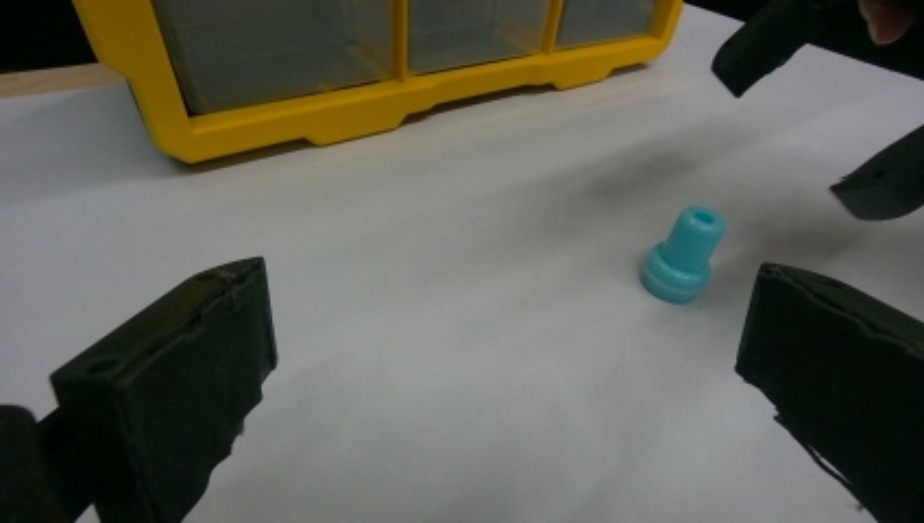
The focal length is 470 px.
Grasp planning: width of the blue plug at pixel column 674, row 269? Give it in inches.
~0.8in
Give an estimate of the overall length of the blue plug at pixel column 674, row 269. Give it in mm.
~40mm
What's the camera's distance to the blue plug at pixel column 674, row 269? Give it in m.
~0.196m
